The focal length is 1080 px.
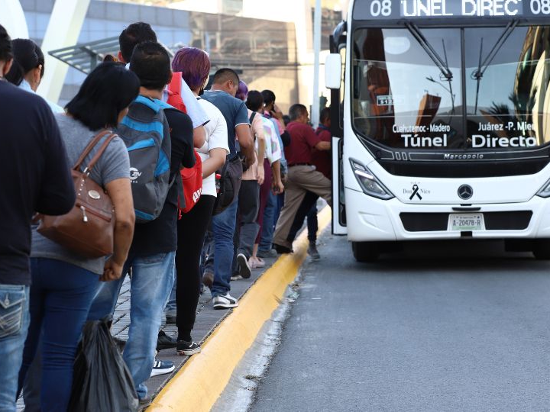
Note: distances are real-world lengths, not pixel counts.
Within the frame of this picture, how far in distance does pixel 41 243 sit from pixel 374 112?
813 cm

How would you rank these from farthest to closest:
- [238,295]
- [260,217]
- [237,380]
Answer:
[260,217], [238,295], [237,380]

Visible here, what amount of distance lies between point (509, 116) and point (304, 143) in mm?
2516

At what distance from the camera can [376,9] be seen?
38.7ft

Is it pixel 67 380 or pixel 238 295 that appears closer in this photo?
pixel 67 380

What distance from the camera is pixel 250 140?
7.29m

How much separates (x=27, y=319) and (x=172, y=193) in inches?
70.5

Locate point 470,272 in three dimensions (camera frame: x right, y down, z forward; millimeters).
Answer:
(2090, 716, 11637)

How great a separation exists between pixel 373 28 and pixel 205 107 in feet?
19.1

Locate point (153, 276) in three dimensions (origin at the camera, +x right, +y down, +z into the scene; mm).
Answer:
(-545, 318, 4871)

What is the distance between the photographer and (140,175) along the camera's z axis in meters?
4.53

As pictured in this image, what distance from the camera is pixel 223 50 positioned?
73203 millimetres

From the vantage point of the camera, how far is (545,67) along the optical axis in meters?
11.6

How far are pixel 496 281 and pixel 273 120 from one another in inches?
110

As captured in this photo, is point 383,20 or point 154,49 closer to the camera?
point 154,49

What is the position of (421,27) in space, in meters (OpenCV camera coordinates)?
(1.57, -1.93, 11.68)

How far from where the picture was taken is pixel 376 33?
11.8m

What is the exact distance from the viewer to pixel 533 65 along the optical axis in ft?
37.9

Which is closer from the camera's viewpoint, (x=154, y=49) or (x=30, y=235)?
(x=30, y=235)

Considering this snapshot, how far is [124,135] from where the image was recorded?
4.59 metres

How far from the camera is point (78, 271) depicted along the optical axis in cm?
389

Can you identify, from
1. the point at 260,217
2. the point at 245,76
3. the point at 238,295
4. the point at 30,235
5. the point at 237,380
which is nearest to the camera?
the point at 30,235

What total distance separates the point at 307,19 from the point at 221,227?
226ft
